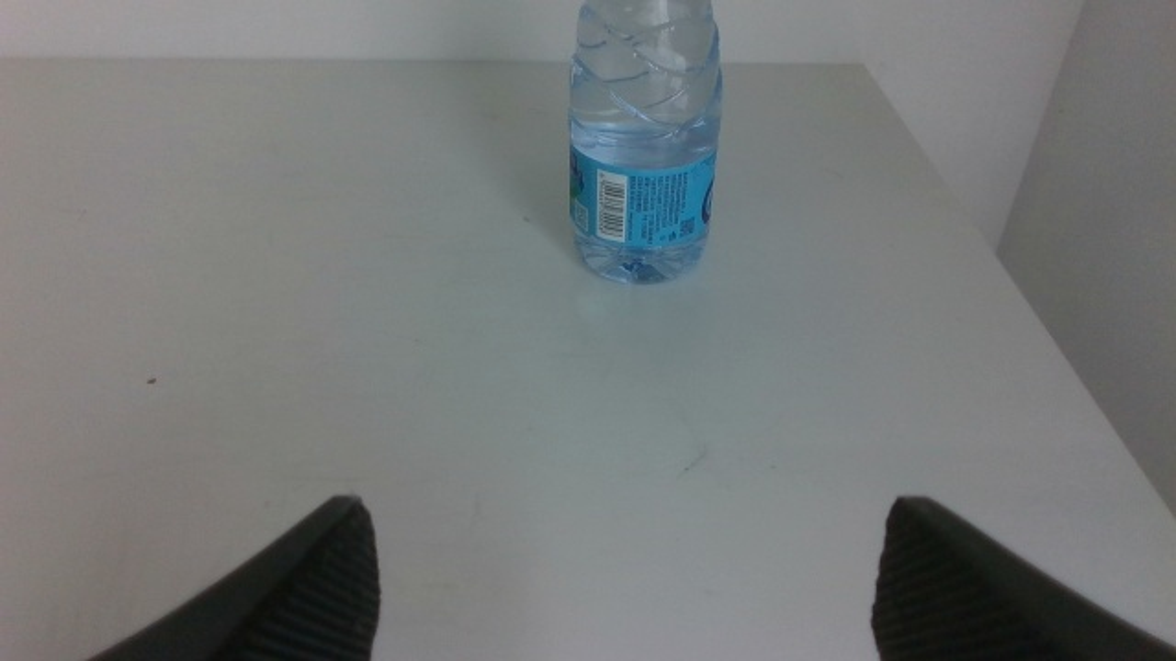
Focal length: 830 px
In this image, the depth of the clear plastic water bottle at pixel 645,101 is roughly 32.5 centimetres.
